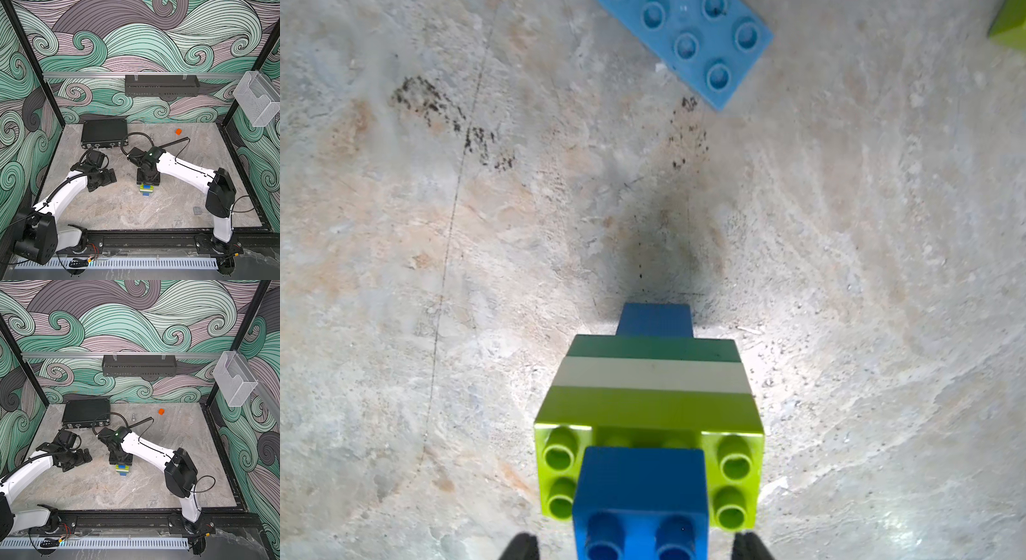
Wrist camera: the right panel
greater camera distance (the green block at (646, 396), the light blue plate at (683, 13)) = the light blue plate
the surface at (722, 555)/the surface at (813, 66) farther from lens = the surface at (722, 555)
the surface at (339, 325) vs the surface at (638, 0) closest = the surface at (638, 0)
